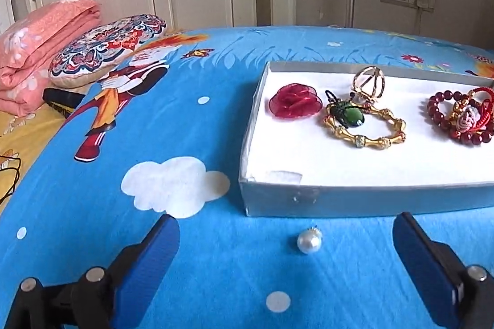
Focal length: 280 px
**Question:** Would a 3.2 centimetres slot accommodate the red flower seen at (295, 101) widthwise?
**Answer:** No

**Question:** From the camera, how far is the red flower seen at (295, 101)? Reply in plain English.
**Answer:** The camera depth at the red flower seen at (295, 101) is 23.8 centimetres.

